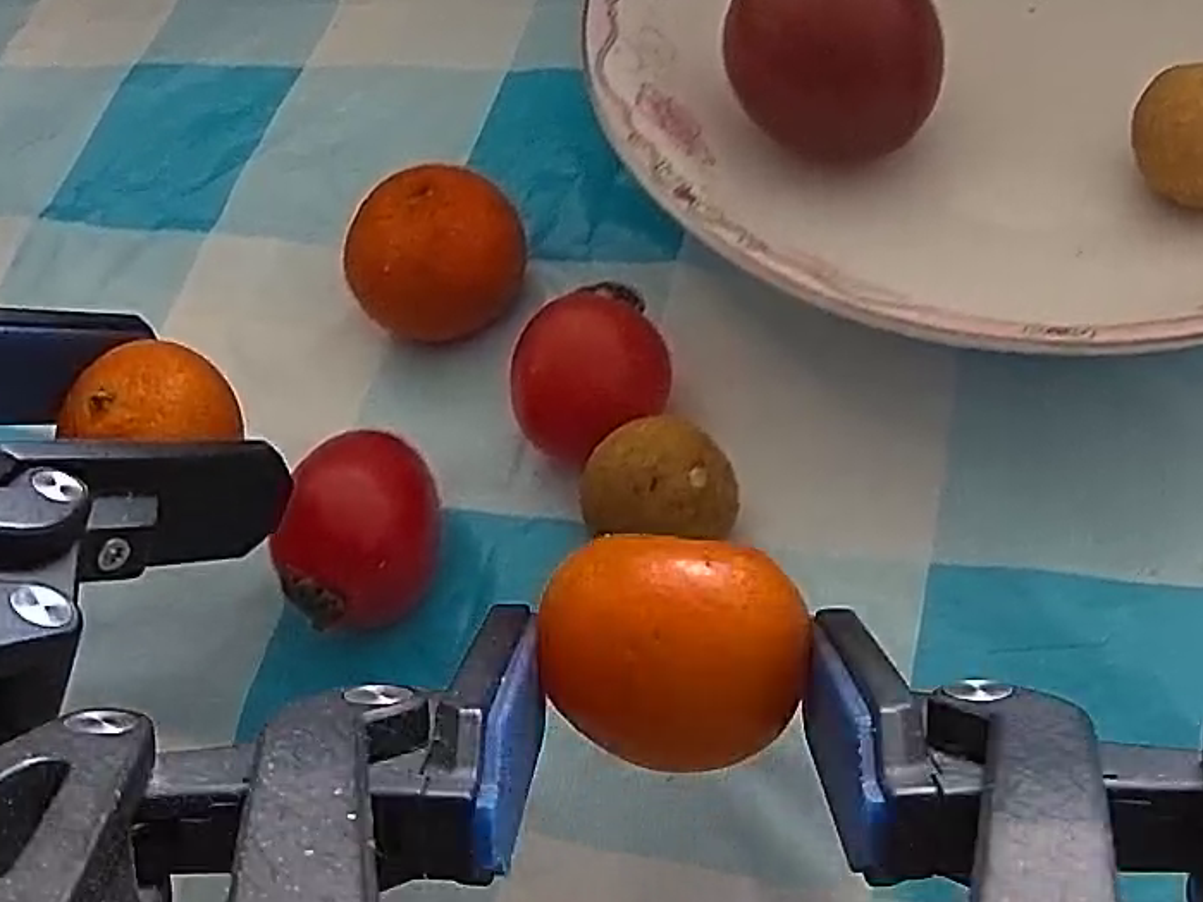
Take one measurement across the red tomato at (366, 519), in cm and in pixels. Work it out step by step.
Real size: about 3.4 cm
Edge pixels: (328, 628), (396, 435)
Size in the image = sqrt((396 - 328)^2 + (628 - 435)^2) = 205 px
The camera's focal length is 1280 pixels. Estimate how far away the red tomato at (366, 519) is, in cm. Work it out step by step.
Distance = focal length * real size / size in the image = 1280 * 3.4 / 205 = 21.2 cm
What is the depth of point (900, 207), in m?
0.237
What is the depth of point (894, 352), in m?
0.226
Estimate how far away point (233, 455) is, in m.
0.166
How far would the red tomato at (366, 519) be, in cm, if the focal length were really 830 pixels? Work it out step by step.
Distance = focal length * real size / size in the image = 830 * 3.4 / 205 = 13.8 cm
